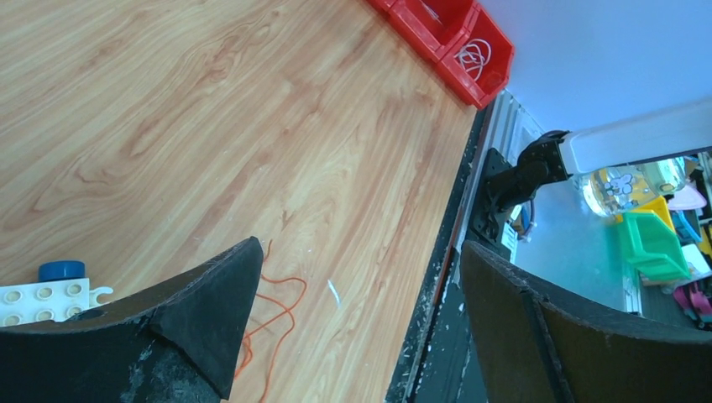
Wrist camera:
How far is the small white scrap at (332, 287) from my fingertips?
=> 27.5 cm
